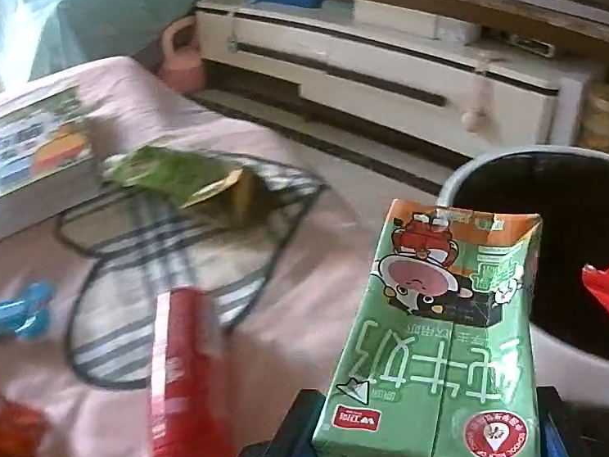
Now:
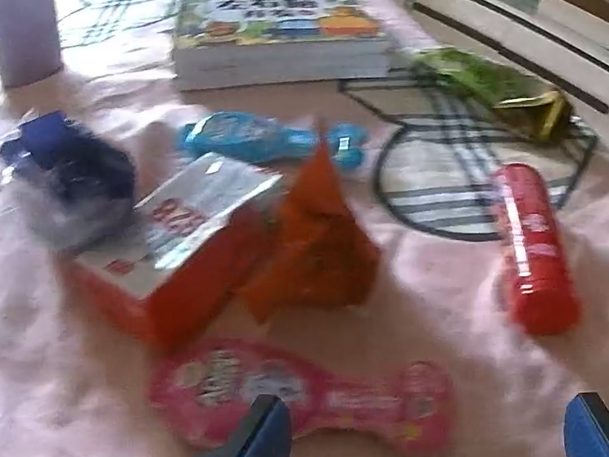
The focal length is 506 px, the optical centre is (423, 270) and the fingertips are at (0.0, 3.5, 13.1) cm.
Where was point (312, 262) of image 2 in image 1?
out of view
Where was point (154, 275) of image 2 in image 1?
out of view
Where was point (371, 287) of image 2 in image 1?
out of view
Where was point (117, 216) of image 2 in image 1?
out of view
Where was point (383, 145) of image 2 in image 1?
[79, 289]
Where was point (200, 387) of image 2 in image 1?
out of view
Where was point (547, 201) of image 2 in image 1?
[195, 330]
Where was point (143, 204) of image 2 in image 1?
out of view
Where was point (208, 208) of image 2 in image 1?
out of view
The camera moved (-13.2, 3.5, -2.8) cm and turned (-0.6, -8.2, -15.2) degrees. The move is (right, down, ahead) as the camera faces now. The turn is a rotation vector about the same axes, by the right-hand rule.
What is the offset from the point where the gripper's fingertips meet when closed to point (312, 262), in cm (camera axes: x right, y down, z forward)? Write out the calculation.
In image 1: out of view, so can't triangulate
Depth by eye ≈ 17.3 cm
Right of the camera = (x - centre x) × depth / focal length = (312 - 423) × 17.3 / 506 = -3.8 cm
Down from the camera = (y - centre y) × depth / focal length = (262 - 270) × 17.3 / 506 = -0.3 cm
From the fingertips = (right, down, depth) - fingertips = (-3.8, -0.3, 17.3) - (0.0, 3.5, 13.1) = (-3.8, -3.8, 4.2) cm
Between the fingers? no
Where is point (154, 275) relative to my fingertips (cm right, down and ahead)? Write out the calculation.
In image 1: out of view, so can't triangulate
Depth by eye ≈ 15.7 cm
Right of the camera ≈ -9.3 cm
Down from the camera ≈ 0.2 cm
From the fingertips = (right, down, depth) - fingertips = (-9.3, 0.2, 15.7) - (0.0, 3.5, 13.1) = (-9.3, -3.3, 2.6) cm
Between the fingers? no
